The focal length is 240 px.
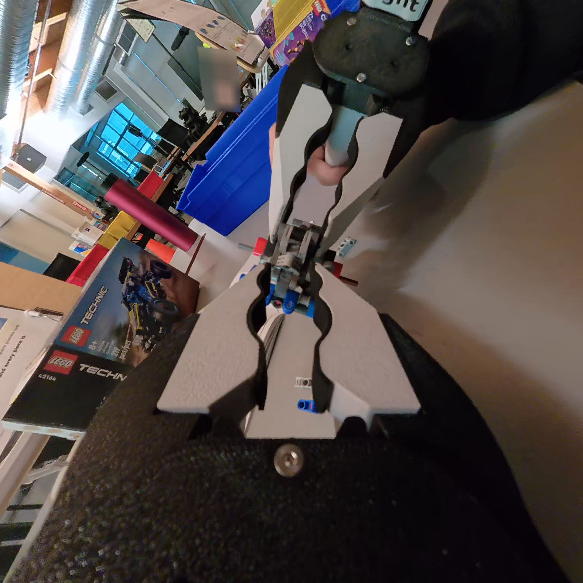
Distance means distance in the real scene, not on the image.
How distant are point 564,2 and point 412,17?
10.7 centimetres

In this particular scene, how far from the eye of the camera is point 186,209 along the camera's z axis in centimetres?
43.8

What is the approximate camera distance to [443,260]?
6.96 inches

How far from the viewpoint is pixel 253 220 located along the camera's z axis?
453 millimetres

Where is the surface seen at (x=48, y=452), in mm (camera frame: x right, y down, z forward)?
(-738, 488, 742)

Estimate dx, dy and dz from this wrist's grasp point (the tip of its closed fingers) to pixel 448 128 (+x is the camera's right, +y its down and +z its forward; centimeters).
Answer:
(15.6, -14.8, 9.1)

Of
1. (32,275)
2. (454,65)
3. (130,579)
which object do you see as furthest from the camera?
(32,275)

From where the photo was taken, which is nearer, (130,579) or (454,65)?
(130,579)

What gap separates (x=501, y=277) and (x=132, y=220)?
84.38 inches

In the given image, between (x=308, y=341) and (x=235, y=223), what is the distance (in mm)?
342

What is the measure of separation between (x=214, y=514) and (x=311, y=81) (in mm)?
209

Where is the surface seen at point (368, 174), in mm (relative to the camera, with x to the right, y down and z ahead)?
(47, -71, 149)

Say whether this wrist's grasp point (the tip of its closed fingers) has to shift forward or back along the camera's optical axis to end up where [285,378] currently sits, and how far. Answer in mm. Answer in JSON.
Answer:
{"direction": "forward", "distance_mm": 63}

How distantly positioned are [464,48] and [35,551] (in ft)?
1.068

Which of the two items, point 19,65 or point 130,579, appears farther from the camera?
point 19,65

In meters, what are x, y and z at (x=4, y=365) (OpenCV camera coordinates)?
(-0.362, 0.093, 0.309)

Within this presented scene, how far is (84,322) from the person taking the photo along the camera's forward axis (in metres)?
0.274

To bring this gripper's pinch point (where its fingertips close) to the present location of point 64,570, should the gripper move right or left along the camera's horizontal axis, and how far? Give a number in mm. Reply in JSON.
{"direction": "left", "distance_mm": 35}

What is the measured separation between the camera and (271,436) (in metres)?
0.196

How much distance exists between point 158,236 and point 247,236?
451.3 cm

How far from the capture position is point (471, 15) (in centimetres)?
18.1

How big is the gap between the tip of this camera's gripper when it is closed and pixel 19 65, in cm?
539.9

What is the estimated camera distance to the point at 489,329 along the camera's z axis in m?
0.139

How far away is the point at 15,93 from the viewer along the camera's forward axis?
344.3 cm

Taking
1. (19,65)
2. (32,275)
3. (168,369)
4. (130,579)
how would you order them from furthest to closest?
(19,65) > (32,275) > (168,369) > (130,579)

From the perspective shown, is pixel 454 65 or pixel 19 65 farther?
pixel 19 65

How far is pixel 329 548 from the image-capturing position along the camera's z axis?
0.039 m
